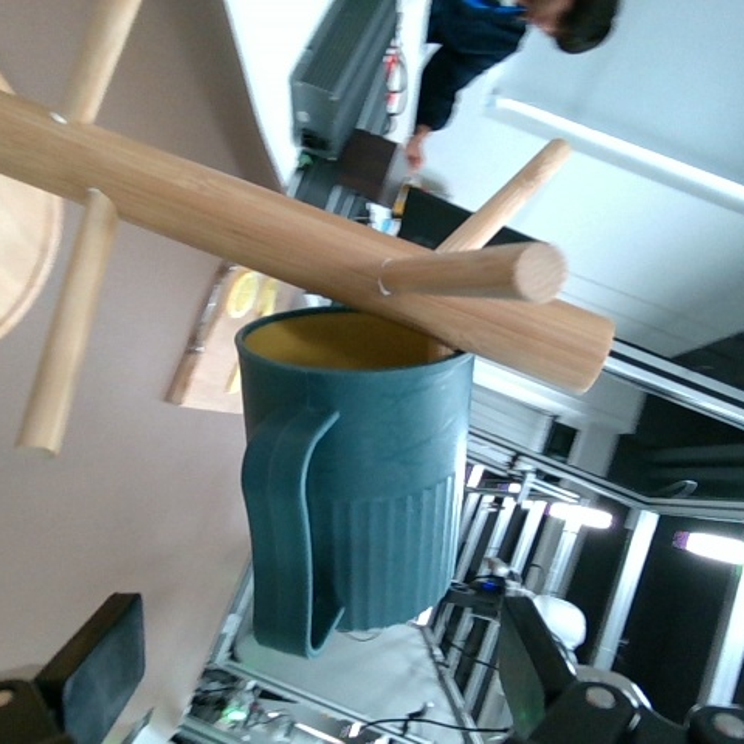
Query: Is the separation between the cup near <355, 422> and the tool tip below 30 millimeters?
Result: No
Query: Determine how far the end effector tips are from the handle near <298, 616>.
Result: 0.010 meters
